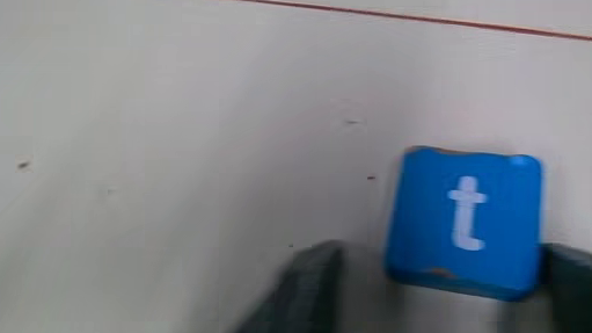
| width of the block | 31 mm |
